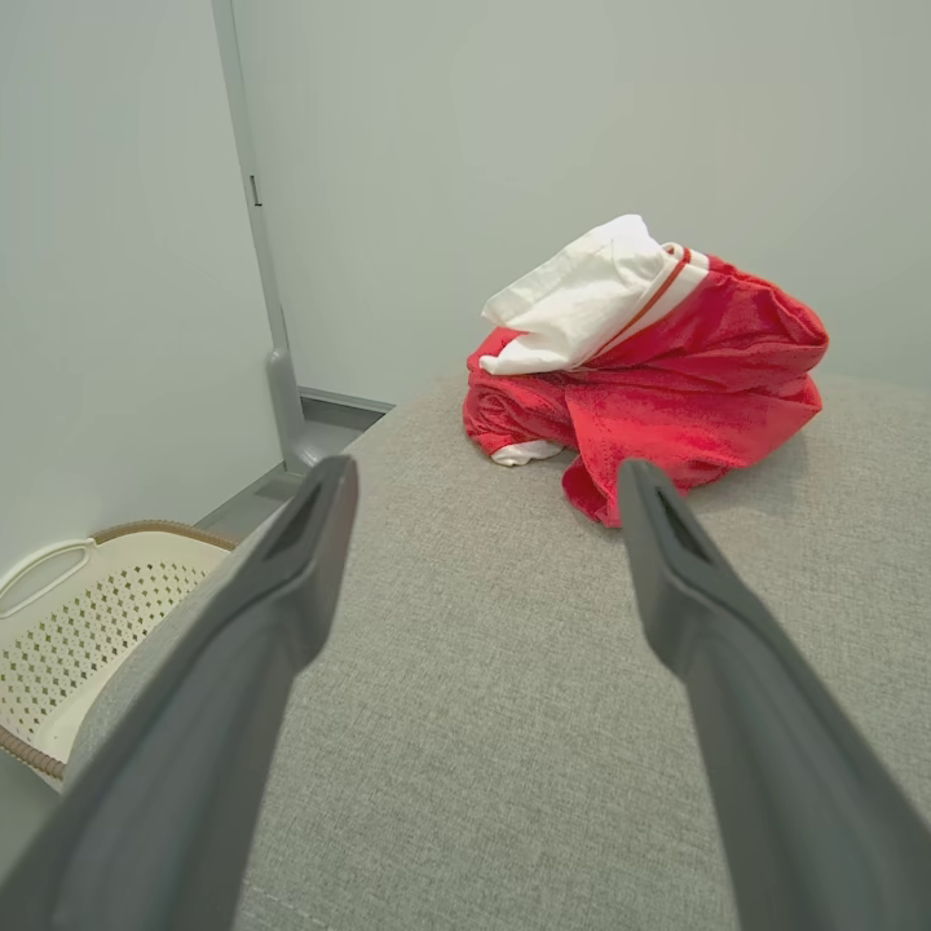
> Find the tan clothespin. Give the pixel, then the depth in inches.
I can't spot any tan clothespin.
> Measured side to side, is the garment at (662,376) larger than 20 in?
no
